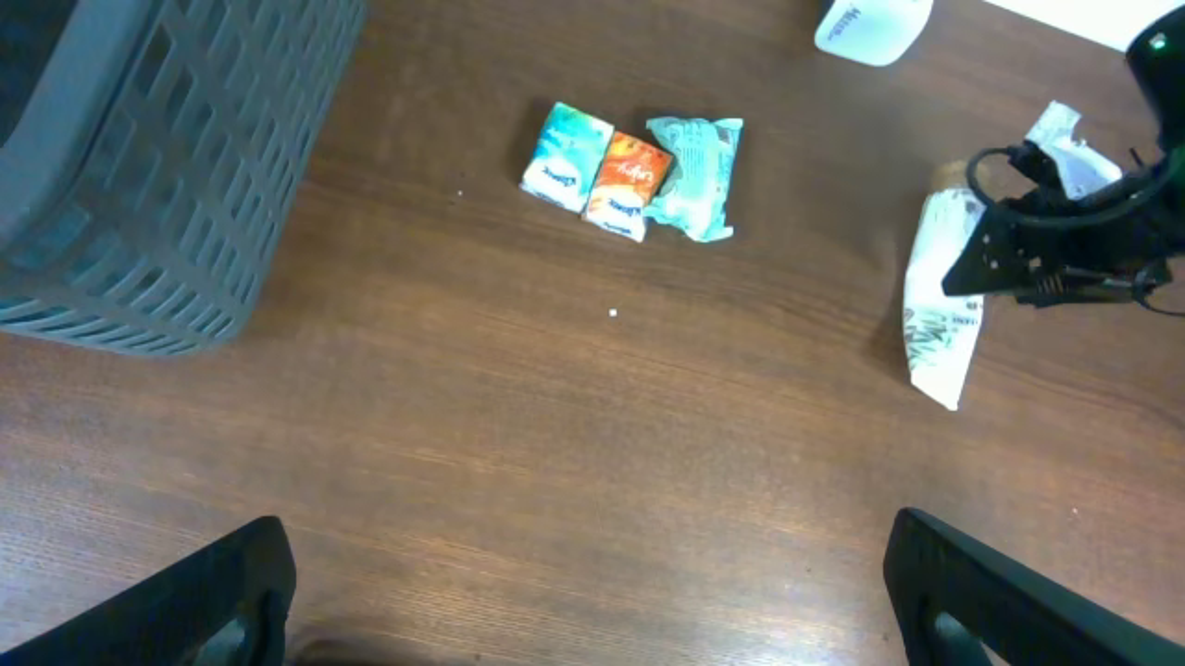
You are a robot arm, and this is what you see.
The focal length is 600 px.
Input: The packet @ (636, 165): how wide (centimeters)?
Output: 4.4
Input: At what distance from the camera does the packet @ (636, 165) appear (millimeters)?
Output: 469
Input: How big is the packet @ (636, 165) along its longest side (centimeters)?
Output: 7.4
